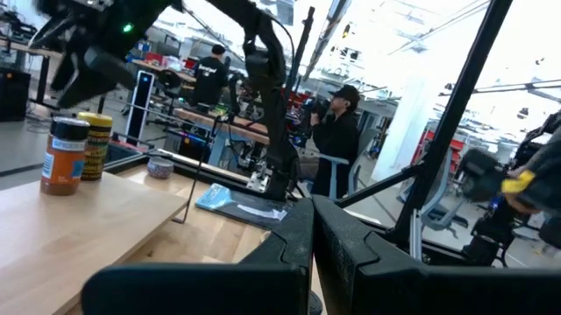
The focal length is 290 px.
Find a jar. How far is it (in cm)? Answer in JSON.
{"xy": [65, 157], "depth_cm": 38.8}
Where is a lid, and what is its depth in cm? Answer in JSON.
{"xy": [68, 128], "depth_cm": 38.0}
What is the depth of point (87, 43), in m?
0.352
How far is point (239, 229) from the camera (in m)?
0.579
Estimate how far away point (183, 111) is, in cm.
220.9
